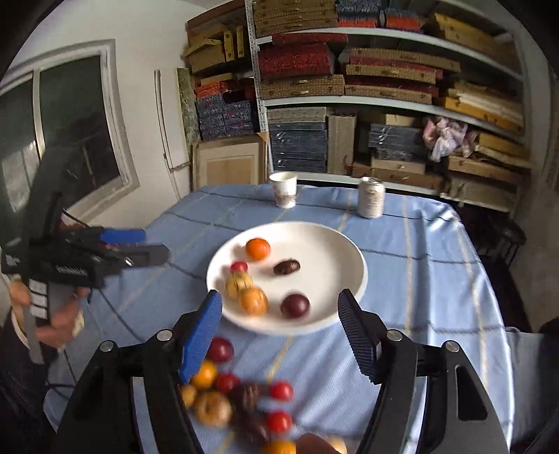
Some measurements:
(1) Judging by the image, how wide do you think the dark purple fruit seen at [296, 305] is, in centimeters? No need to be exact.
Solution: It's about 4 centimeters across.
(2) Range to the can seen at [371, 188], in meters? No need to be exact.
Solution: About 0.45 meters.
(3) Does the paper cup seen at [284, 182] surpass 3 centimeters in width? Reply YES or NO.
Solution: YES
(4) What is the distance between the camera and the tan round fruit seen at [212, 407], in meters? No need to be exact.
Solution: Somewhere near 0.17 meters.
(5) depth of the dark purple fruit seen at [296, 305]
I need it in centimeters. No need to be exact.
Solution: About 27 centimeters.
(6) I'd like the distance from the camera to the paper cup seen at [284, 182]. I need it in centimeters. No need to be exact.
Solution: I'd estimate 53 centimeters.
